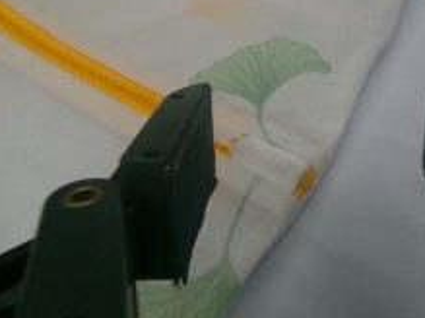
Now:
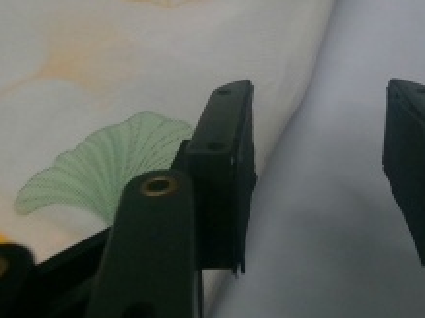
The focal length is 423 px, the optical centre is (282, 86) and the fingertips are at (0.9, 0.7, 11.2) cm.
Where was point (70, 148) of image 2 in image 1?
[222, 58]
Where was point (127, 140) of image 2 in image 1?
[265, 55]
